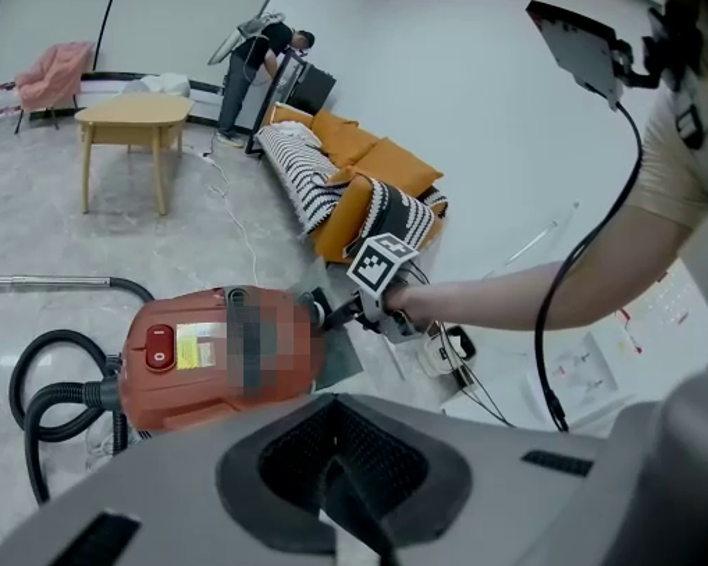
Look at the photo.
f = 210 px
### Which is farther away in this picture, the surface at (223, 380) or the surface at (212, 313)?
The surface at (212, 313).

### Please compute the straight-line distance between the surface at (266, 249) and the surface at (411, 191). Roughly is fine.
Approximately 84 cm.

### Not the pixel distance, the real one: how far is the surface at (166, 289) from the surface at (223, 380)? Roughly is fine.
Approximately 66 cm.

### Estimate the distance between the camera and the surface at (166, 289). Roughly is fine.
Approximately 59 cm.

### Tell me the distance between the camera and the surface at (438, 367). Roughly is fine.
Approximately 100 cm.

### Estimate the distance between the camera and the surface at (345, 295). Roughly is fine.
Approximately 113 cm.

### How far is the surface at (266, 249) from where the picture was taken? Roughly is fine.
Approximately 103 cm.

### Find the distance between the surface at (345, 295) and the surface at (212, 313). Roughly is fine.
Approximately 90 cm.

